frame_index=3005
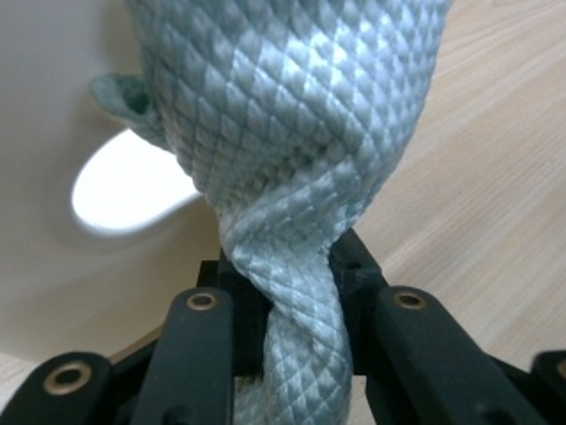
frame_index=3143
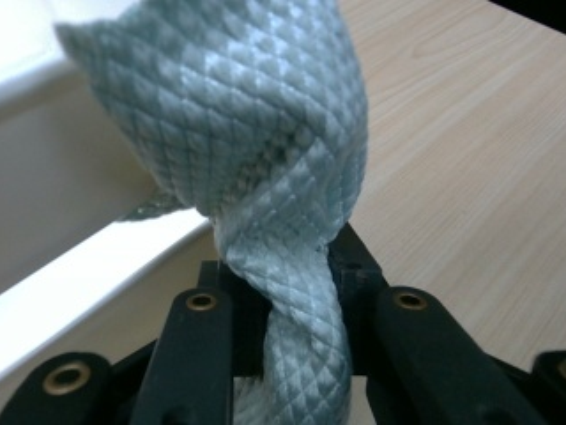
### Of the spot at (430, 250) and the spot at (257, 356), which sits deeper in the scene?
the spot at (430, 250)

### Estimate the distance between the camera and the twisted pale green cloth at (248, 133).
approximately 6.4 cm

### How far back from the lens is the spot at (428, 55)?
approximately 31.6 cm

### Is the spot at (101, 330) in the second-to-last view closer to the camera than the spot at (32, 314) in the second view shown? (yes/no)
yes

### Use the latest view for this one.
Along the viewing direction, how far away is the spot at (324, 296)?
approximately 7.5 cm

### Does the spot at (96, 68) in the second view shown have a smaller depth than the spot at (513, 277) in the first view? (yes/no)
yes

